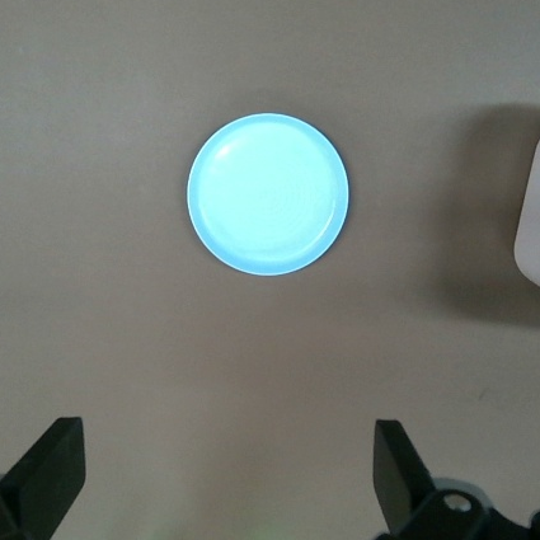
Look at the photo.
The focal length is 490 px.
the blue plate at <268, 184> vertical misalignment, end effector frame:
114 mm up
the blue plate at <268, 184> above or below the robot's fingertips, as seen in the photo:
above
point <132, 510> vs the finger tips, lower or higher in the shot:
lower
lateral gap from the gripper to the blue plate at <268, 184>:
20 mm to the right
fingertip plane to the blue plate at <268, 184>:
420 mm
